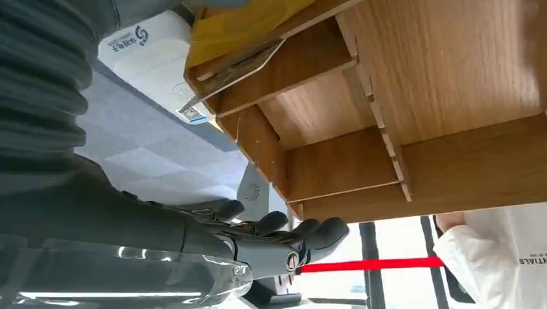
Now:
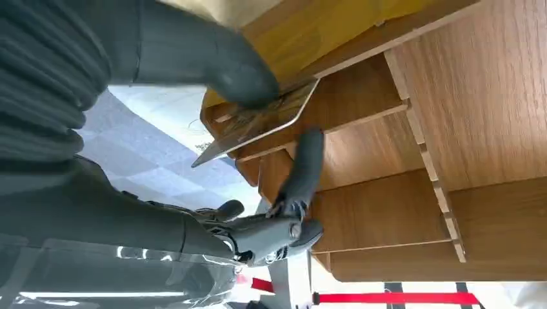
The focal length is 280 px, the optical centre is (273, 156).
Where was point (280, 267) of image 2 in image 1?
hidden
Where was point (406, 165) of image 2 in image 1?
[364, 121]
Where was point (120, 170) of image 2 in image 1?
[98, 151]
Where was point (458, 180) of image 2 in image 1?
[409, 135]
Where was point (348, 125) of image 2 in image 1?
[308, 80]
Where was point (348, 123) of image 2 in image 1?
[309, 78]
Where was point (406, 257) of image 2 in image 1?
[365, 201]
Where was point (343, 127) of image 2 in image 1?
[305, 82]
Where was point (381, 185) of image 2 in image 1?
[345, 141]
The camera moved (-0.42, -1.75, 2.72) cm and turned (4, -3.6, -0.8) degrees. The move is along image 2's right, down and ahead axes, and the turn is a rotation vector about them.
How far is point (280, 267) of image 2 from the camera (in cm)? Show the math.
Same point in image 1: hidden, so can't triangulate
Estimated depth ≈ 123.7 cm
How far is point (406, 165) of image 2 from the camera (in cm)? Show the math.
Same point in image 1: (364, 121)
Lens distortion: small
Without the rotation = (364, 121) rotated by (-4, 3.6, 0.8) degrees = (384, 142)
Parallax in y = 142 - 165 = -23 px
Pixels from centre = 142 - 156 = -14 px
Depth = (focal length · move down - pixels from centre · move ahead) / parallax = (280 · (-1.75) - (-14) · 2.72) / (-23) = (-490 - (-38.08)) / (-23) = -451.92 / (-23) = 19.6 cm
